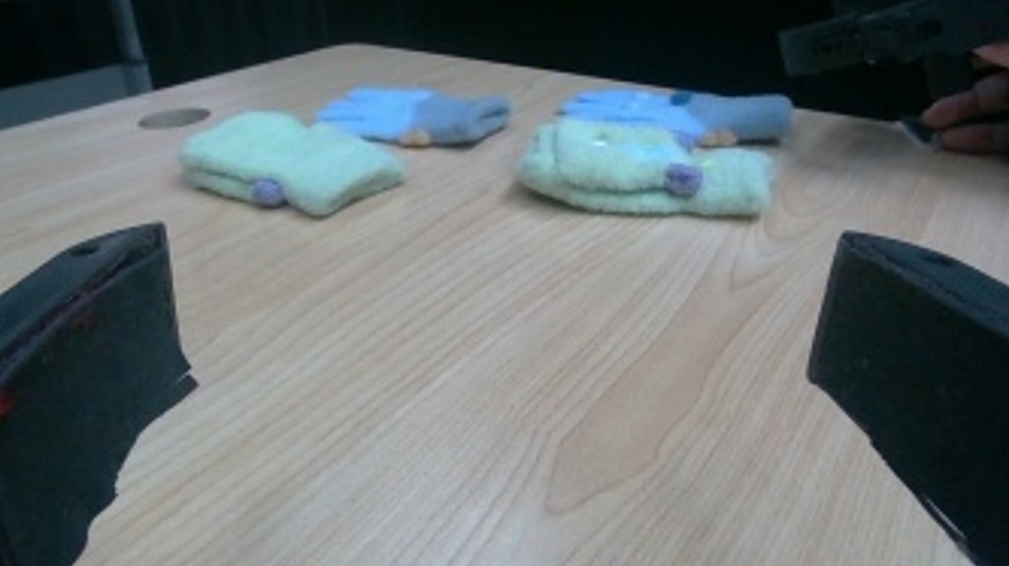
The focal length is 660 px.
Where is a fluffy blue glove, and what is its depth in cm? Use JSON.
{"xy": [413, 116], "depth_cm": 41.0}
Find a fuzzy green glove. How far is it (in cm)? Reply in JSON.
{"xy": [265, 161], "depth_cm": 33.2}
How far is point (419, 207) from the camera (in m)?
0.317
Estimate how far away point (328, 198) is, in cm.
30.8
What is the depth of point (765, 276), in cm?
24.9
